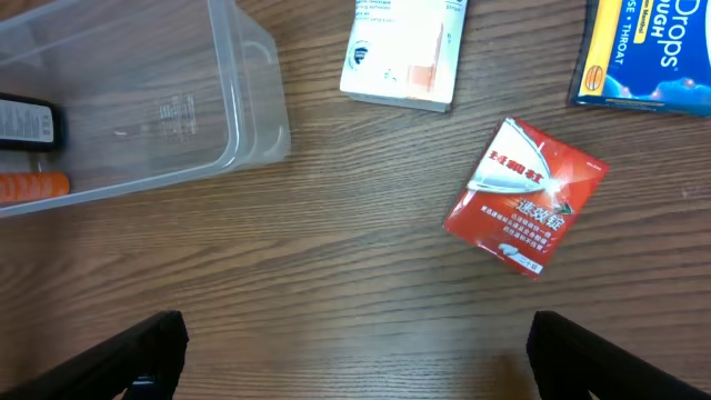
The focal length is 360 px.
If a photographer sorted just the red packet at [537, 178] and the orange tube into near and far layers, would the red packet at [537, 178] go in the foreground or the background?
the foreground
If the red packet at [537, 178] and the orange tube traded places in a tray, with the orange tube moving to where the red packet at [537, 178] is, which way in the image would the orange tube move, right or left?
right
Using a heat-style depth colormap where near is light and far is dark, would the orange tube or the red packet at [537, 178] be the lighter patch? Answer the orange tube or the red packet at [537, 178].
the red packet
Reading this photo left to right like a line of text, which comes first, the red packet at [537, 178] or the orange tube?
the orange tube
